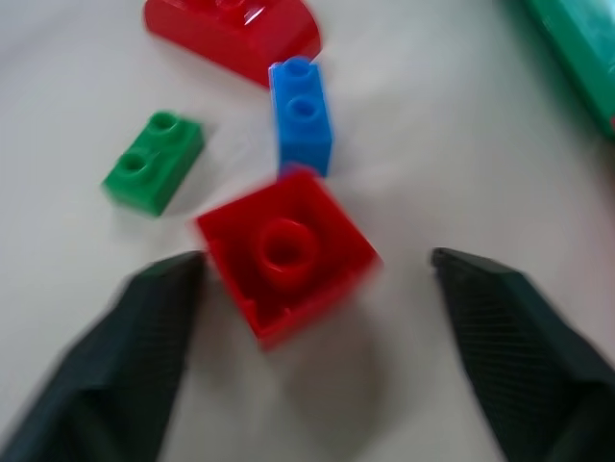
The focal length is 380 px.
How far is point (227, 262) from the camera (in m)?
0.10
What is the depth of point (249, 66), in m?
0.14
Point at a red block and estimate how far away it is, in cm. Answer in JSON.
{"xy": [246, 36], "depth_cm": 13.0}
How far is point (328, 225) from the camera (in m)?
0.10
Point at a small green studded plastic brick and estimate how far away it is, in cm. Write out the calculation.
Pixel: (148, 173)
Edges: (127, 204), (182, 119)
Size in the image = sqrt((182 - 127)**2 + (204 - 119)**2) = 101 px
Real size ~ 3.1 cm
Depth = focal length * real size / size in the image = 380 * 3.1 / 101 = 11.7 cm
